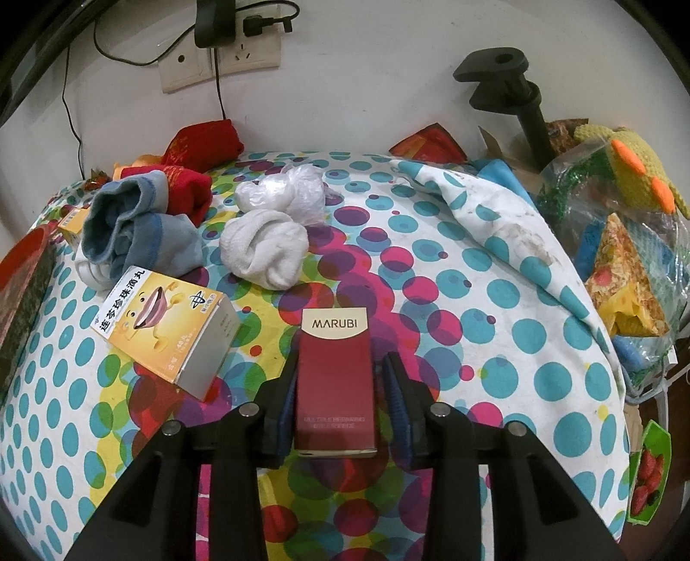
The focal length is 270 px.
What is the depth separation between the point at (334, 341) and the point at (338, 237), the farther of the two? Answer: 9.2 cm
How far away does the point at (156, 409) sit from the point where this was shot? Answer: 10.8 cm
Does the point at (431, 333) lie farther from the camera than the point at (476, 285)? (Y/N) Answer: N
